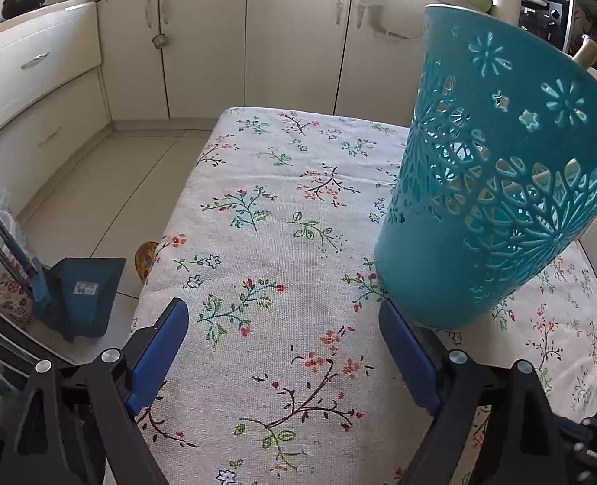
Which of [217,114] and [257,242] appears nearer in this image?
[257,242]

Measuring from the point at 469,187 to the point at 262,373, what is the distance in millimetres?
124

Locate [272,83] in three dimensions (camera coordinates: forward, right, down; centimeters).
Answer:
(90.2, -9.6, -61.7)

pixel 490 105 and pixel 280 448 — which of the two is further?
pixel 280 448

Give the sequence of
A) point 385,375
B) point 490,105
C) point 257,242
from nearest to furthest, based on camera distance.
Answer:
point 490,105, point 385,375, point 257,242

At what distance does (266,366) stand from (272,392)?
0.047ft

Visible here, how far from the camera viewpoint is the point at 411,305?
14.9cm

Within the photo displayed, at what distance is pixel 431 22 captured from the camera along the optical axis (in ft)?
0.234

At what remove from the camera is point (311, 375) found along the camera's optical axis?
12.3cm

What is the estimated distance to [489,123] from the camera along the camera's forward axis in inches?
2.60

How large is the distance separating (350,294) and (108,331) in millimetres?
612

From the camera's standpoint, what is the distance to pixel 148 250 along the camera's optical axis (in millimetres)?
537

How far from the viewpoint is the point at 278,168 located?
0.229 metres

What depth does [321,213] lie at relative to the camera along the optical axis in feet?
0.651

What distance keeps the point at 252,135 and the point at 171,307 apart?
8.44 inches

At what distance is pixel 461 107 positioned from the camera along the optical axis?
0.074 metres

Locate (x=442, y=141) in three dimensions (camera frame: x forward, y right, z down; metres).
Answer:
(0.090, 0.059, -0.039)

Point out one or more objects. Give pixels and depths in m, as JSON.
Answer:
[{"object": "teal perforated utensil holder", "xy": [501, 190], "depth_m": 0.074}, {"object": "blue dustpan", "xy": [85, 294], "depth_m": 0.509}, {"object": "tiled floor", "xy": [111, 190], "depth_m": 0.794}, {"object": "flowered tablecloth", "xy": [275, 215], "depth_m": 0.192}]
